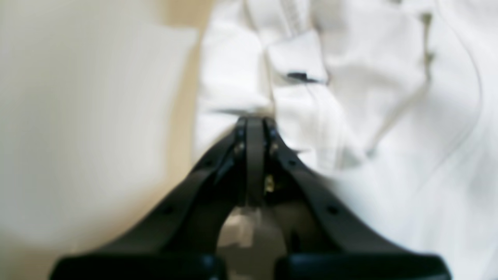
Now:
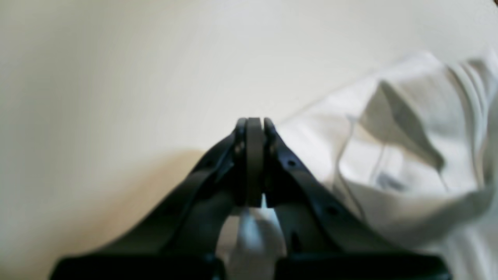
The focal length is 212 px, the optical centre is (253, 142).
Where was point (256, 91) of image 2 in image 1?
out of view
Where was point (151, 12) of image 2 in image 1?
out of view
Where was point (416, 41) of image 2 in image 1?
out of view
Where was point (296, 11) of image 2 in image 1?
out of view
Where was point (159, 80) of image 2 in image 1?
out of view
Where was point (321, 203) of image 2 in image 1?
on the gripper
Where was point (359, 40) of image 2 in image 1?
out of view
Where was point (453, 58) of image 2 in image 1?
out of view
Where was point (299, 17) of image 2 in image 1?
out of view
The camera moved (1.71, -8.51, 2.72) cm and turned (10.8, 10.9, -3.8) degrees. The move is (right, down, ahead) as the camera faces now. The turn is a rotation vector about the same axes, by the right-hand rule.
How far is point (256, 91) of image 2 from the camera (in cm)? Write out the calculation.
Match in image 1: out of view, so can't triangulate
Depth ≈ 16.2 cm
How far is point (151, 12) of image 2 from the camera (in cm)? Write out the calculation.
Match in image 1: out of view, so can't triangulate
Depth ≈ 16.8 cm
